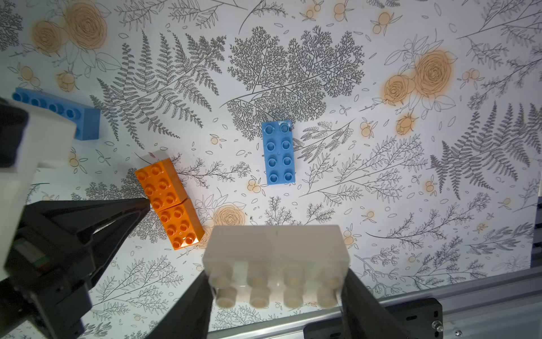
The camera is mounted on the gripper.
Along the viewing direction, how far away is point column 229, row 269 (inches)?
Approx. 3.1 in
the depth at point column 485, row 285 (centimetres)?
Approx. 26.9 cm
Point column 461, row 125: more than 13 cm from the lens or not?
Yes
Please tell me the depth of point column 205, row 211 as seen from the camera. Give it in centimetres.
Approx. 23.3 cm
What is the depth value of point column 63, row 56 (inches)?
Approx. 7.6 in
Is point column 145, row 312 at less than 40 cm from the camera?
Yes
